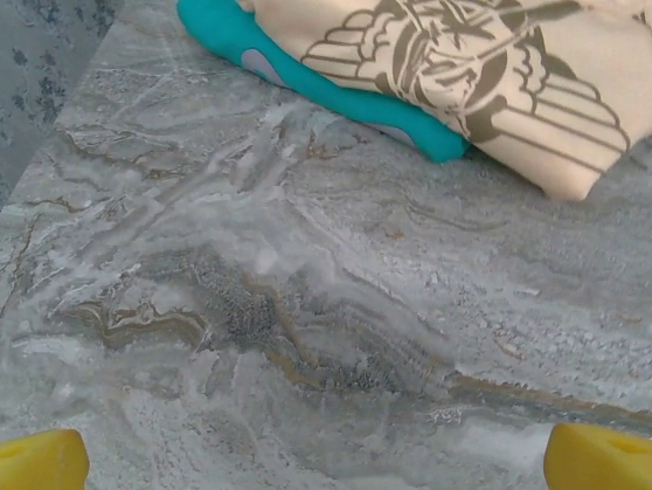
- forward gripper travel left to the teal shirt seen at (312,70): 22 cm
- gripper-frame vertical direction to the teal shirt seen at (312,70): up
